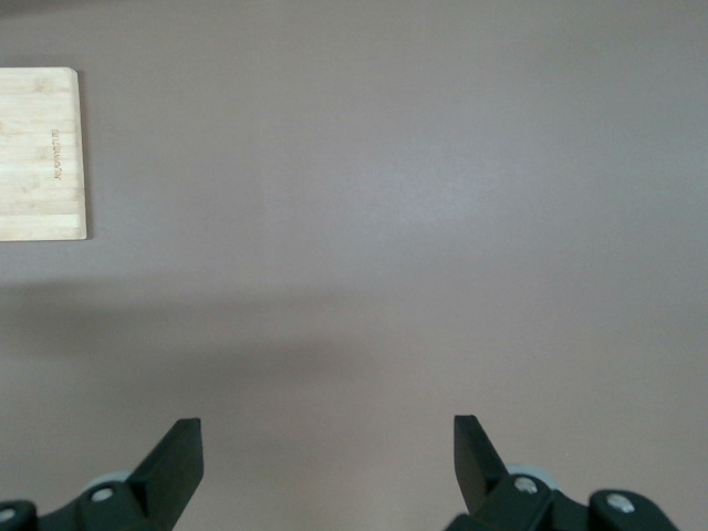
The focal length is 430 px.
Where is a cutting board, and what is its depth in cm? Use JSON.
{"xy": [42, 205], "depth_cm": 60.3}
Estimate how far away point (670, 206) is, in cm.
60.8
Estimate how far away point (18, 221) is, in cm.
60.4
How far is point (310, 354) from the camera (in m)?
0.632
